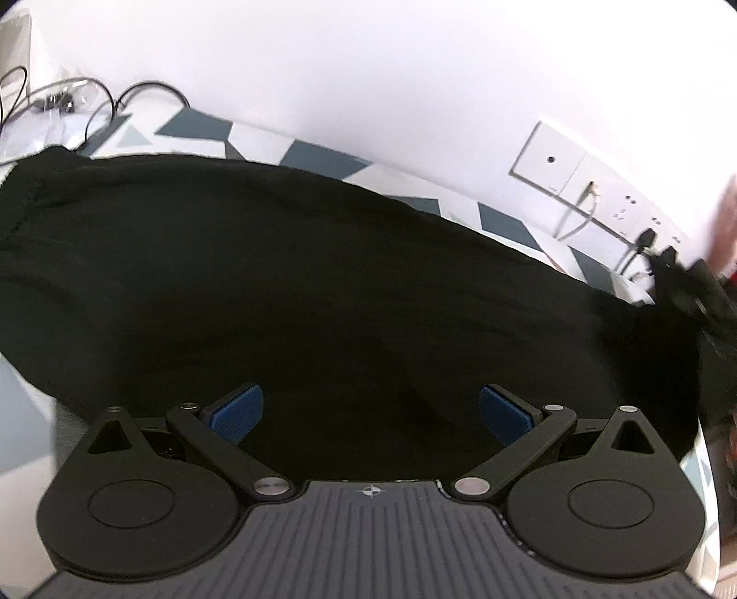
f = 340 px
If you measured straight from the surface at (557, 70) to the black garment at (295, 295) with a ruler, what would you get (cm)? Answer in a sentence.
The distance of the surface at (557, 70) from the black garment at (295, 295) is about 42.8 cm.
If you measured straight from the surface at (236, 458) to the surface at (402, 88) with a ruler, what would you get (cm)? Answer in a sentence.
The distance of the surface at (236, 458) from the surface at (402, 88) is about 44.8 cm.
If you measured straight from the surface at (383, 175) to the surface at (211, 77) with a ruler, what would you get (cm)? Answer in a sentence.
The distance of the surface at (383, 175) from the surface at (211, 77) is about 29.1 cm.
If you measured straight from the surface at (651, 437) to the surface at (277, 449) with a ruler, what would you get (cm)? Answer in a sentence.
The distance of the surface at (651, 437) from the surface at (277, 449) is about 17.3 cm.
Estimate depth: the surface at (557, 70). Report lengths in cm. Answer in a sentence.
The surface at (557, 70) has a depth from the camera of 31.9 cm.
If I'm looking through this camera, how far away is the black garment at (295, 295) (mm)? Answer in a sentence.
From the viewpoint of this photo, the black garment at (295, 295) is 238 mm away.
